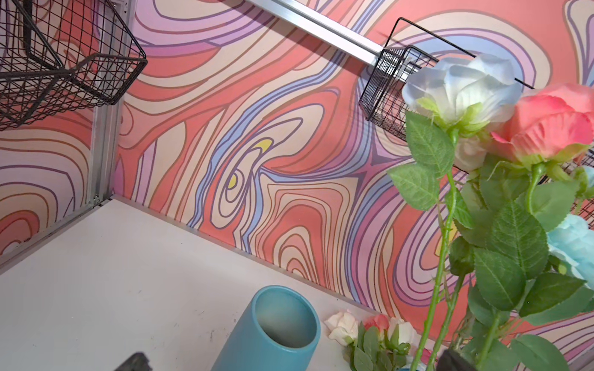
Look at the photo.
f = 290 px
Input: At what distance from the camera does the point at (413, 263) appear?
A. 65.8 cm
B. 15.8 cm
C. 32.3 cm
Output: A
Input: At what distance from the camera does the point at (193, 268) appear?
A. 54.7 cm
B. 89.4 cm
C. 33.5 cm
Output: A
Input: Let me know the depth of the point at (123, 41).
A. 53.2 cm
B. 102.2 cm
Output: A
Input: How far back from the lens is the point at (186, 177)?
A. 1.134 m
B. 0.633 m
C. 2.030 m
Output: B
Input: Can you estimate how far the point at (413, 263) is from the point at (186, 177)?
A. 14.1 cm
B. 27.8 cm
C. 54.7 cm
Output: C
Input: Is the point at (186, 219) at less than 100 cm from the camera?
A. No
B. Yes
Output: B
